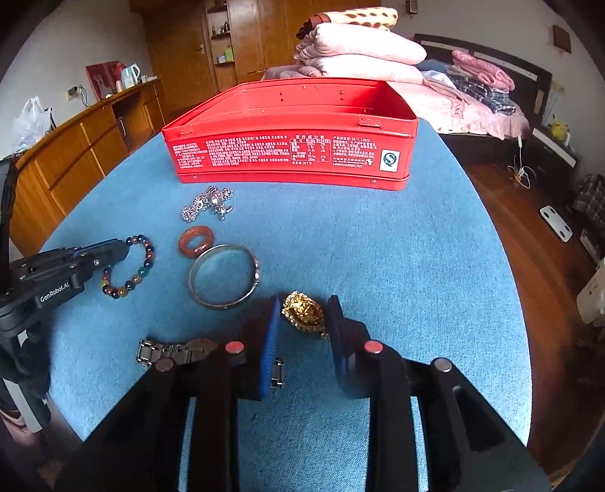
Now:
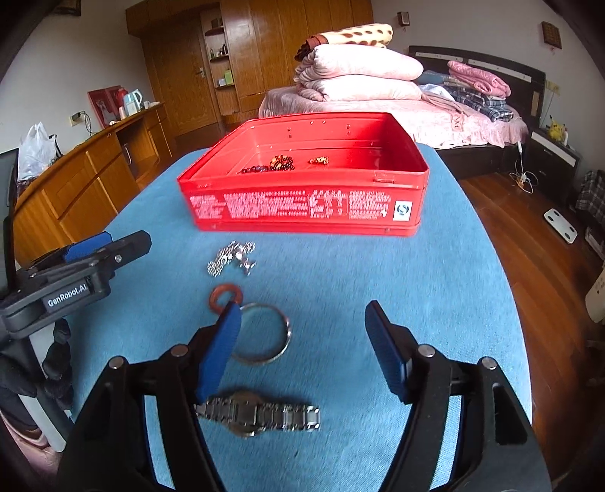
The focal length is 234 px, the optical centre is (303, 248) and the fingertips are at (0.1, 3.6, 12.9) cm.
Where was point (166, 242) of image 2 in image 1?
[146, 196]
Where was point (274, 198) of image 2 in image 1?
[255, 143]
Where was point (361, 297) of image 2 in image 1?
[340, 243]
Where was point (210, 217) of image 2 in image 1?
[192, 167]
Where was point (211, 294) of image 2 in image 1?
[183, 236]
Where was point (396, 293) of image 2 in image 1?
[380, 241]
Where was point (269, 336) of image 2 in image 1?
[237, 278]
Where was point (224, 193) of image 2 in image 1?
[206, 140]
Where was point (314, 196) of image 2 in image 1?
[296, 140]
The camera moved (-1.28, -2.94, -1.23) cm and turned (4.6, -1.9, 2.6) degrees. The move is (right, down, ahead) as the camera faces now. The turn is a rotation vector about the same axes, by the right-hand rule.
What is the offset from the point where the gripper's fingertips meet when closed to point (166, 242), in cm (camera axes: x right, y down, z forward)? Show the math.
Same point in image 1: (146, 196)
Lens distortion: too large to triangulate
Depth ≈ 25.1 cm
Right of the camera ≈ -16.8 cm
Down from the camera ≈ -0.7 cm
From the fingertips = (right, down, depth) - fingertips = (-16.8, -0.7, 25.1) - (0.1, 3.6, 12.9) = (-16.9, -4.3, 12.2) cm
Between the fingers? no
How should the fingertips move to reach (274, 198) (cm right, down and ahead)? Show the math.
Same point in image 1: (255, 143)
Lens distortion: too large to triangulate
Depth ≈ 20.6 cm
Right of the camera = (x - centre x) * depth / focal length = (274 - 303) * 20.6 / 234 = -2.6 cm
Down from the camera = (y - centre y) * depth / focal length = (198 - 248) * 20.6 / 234 = -4.4 cm
From the fingertips = (right, down, depth) - fingertips = (-2.6, -4.4, 20.6) - (0.1, 3.6, 12.9) = (-2.7, -8.0, 7.7) cm
Between the fingers? no
